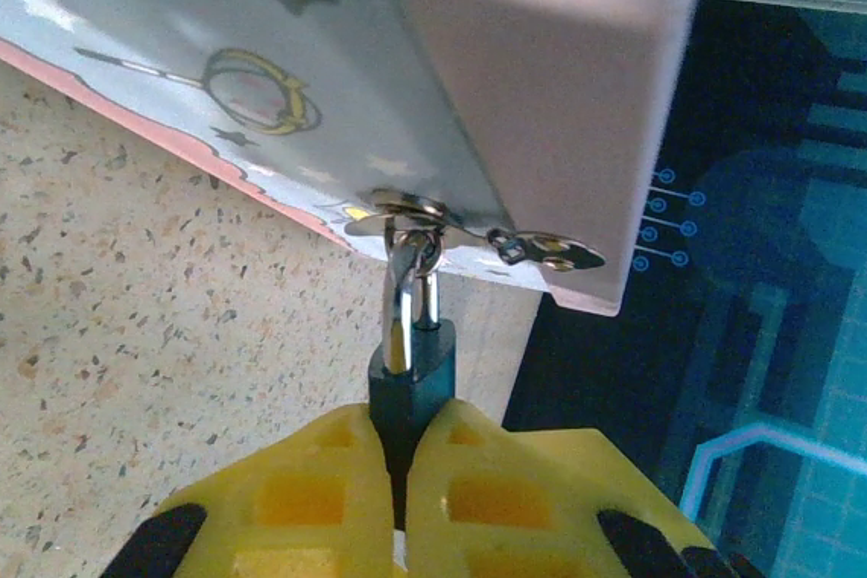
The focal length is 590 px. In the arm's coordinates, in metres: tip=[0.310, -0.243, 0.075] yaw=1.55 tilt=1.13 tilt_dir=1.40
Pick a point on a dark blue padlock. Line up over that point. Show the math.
Dark blue padlock: pixel (423, 376)
Where the gripper would land: (108, 317)
Offset right in the picture ≈ 0.001 m
Offset up in the picture ≈ 0.015 m (measured parallel to the ground, though from here the point appears below the landing spot)
Picture right, in the arm's axes = (cos(yaw), sin(yaw)) = (cos(1.55), sin(1.55)) = (0.021, 1.000)
Picture up, in the arm's axes = (-sin(yaw), cos(yaw)) = (-1.000, 0.021)
Move = offset right × picture right + offset up × picture up = 0.001 × (0.021, 1.000) + 0.015 × (-1.000, 0.021) = (-0.015, 0.001) m
Goal = tip + move = (0.310, -0.243) + (-0.015, 0.001) = (0.295, -0.242) m
Distance to move = √((-0.015)² + 0.001²) = 0.015 m
Lined up before the move (within 0.02 m)? 0.015 < 0.02, so yes
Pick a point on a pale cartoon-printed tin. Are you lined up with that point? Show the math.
Pale cartoon-printed tin: pixel (177, 28)
Where the gripper would land: (108, 317)
Offset right in the picture ≈ -0.011 m (measured parallel to the ground, though from here the point appears right of the landing spot)
Offset up in the picture ≈ 0.065 m
Picture right, in the arm's axes = (cos(yaw), sin(yaw)) = (cos(1.55), sin(1.55)) = (0.021, 1.000)
Picture up, in the arm's axes = (-sin(yaw), cos(yaw)) = (-1.000, 0.021)
Move = offset right × picture right + offset up × picture up = -0.011 × (0.021, 1.000) + 0.065 × (-1.000, 0.021) = (-0.065, -0.010) m
Goal = tip + move = (0.310, -0.243) + (-0.065, -0.010) = (0.245, -0.253) m
Distance to move = √((-0.065)² + (-0.010)²) = 0.066 m
Lined up (within 0.02 m)? 0.066 ≥ 0.02, so no
